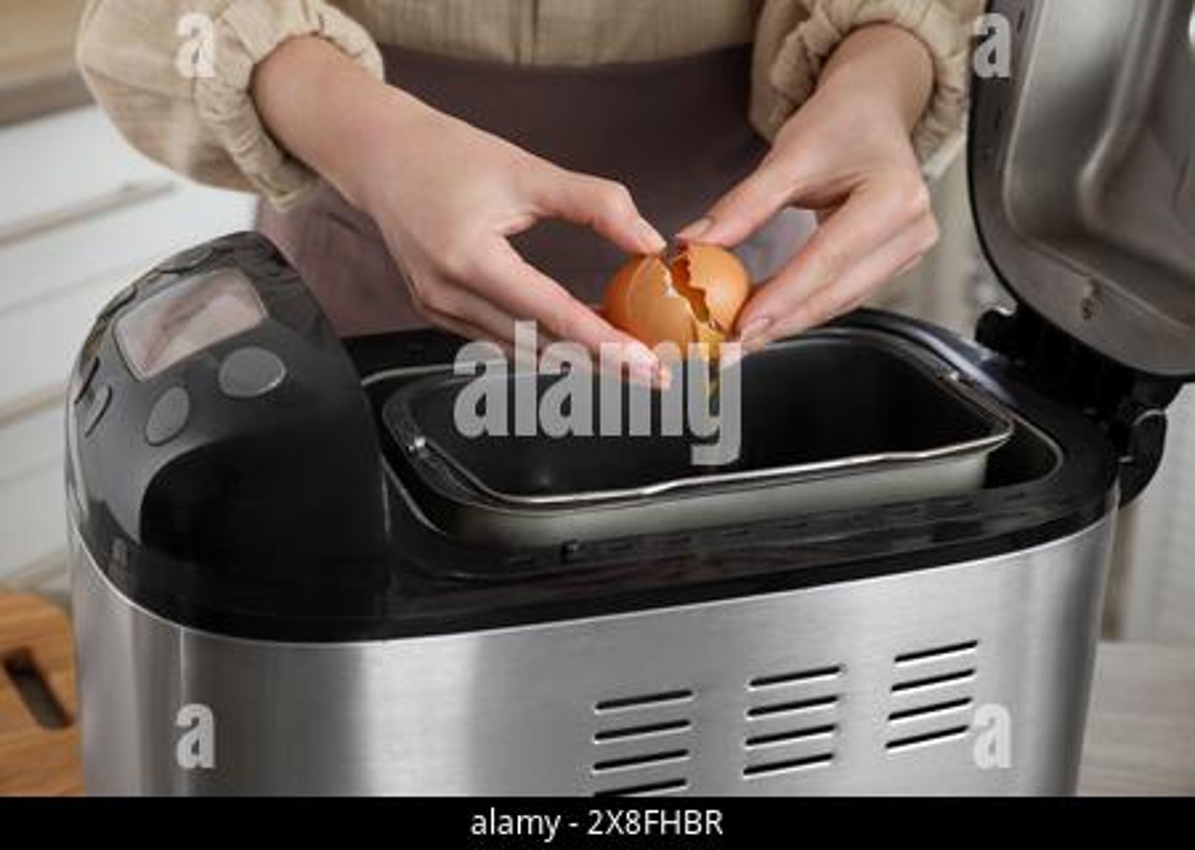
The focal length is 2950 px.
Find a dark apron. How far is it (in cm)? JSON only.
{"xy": [566, 128], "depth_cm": 135.6}
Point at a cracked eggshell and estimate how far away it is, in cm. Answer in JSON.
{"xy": [667, 304], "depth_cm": 106.6}
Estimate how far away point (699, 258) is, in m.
1.08
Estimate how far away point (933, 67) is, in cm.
121.5
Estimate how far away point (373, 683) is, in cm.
97.6
